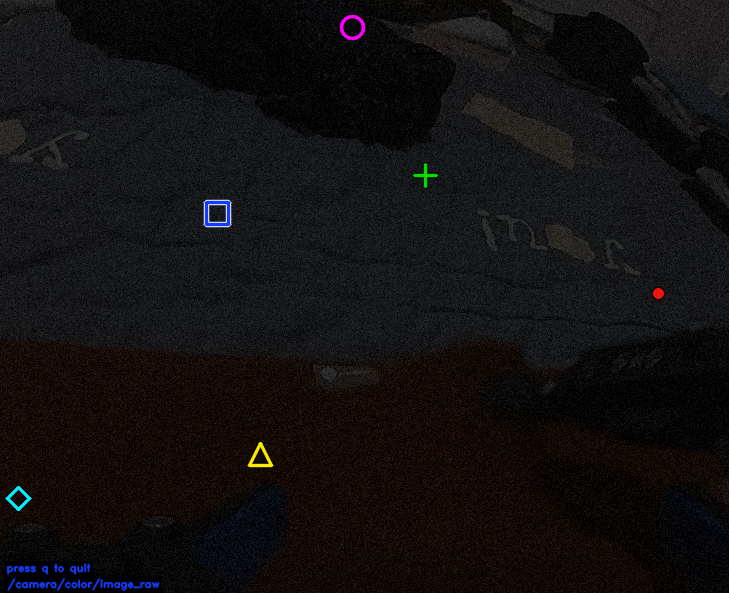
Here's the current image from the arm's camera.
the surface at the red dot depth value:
55.9cm
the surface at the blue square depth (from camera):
42.5cm
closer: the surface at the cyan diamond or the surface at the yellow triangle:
the surface at the cyan diamond
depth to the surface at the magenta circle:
59.0cm
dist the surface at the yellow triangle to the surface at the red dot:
46.3cm
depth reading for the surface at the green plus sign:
59.5cm
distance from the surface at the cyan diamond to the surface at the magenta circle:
54.1cm
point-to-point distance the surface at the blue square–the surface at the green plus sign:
24.6cm
